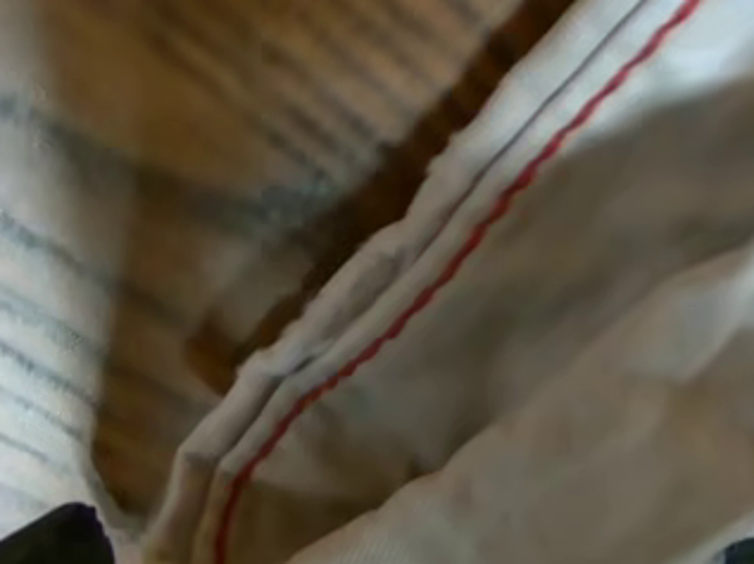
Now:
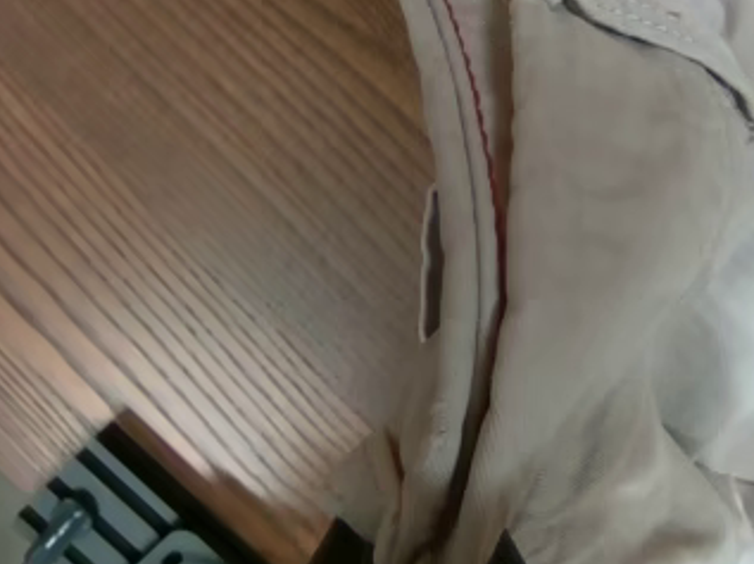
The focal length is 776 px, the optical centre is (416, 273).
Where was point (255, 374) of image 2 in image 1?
out of view
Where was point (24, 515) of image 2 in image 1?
out of view
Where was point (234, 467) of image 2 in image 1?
out of view
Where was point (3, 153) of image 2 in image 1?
out of view
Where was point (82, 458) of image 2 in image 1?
out of view
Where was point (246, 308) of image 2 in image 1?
out of view
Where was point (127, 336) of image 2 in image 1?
out of view
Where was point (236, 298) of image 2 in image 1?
out of view
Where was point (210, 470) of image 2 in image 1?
out of view
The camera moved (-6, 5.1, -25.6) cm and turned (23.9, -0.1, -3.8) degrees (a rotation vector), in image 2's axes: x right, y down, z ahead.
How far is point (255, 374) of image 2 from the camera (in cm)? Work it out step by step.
Same point in image 1: out of view, so can't triangulate
Depth ~ 34.4 cm
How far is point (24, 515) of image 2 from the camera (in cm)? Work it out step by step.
Same point in image 1: out of view, so can't triangulate
Depth ~ 34.3 cm
